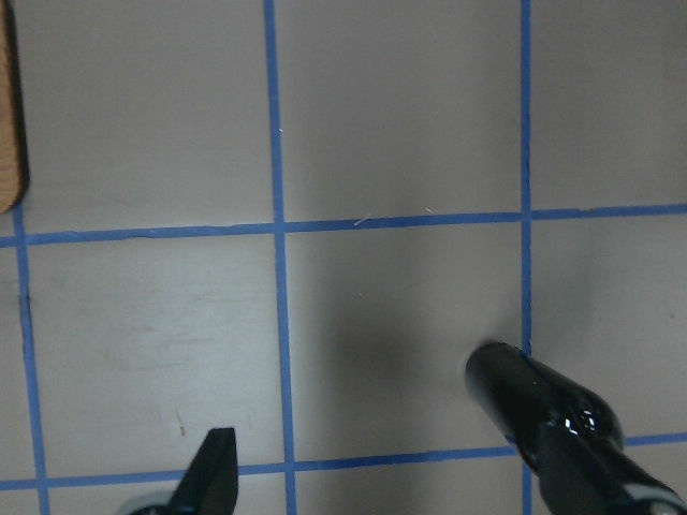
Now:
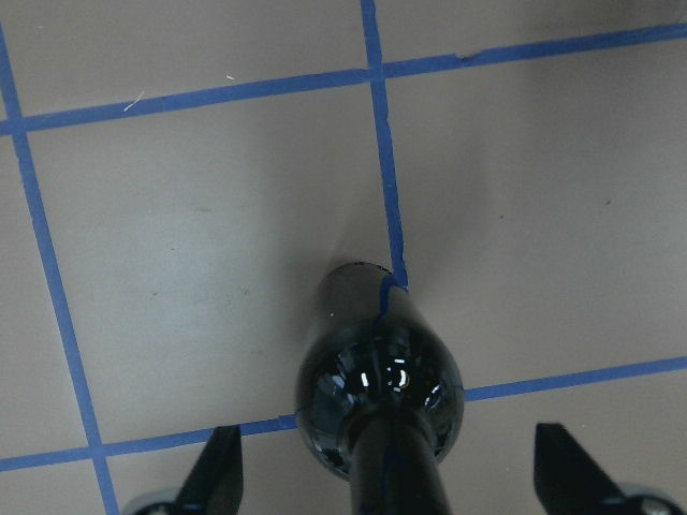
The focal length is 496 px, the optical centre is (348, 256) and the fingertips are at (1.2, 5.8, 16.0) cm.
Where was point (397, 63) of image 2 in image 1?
[540, 211]
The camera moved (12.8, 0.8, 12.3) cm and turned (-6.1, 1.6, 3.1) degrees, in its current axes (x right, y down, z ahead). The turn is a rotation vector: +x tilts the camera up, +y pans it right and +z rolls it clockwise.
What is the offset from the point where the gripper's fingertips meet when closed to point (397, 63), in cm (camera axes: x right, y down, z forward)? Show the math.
Same point in image 1: (540, 211)
Lens distortion: small
With the camera's turn undone = (540, 211) rotated by (6.1, -1.6, -3.1) degrees = (523, 148)
Shift in x = 523 − 397 = 126 px
Pixels from centre = 523 − 348 = 175 px
Depth = (focal length × move right − pixels from centre × move ahead) / shift = (496 × 12.8 − 175 × 12.3) / 126 = (6348.8 − 2152.5) / 126 = 4196.3 / 126 = 33.3 cm
Right of the camera = (x − centre x) × depth / focal length = (397 − 348) × 33.3 / 496 = 3.3 cm
Down from the camera = (y − centre y) × depth / focal length = (63 − 256) × 33.3 / 496 = -13.0 cm
Offset = (right, down, depth) − fingertips = (3.3, -13.0, 33.3) − (1.2, 5.8, 16.0) = (2.1, -18.8, 17.3) cm
Would closing now pinch that exact spot? no
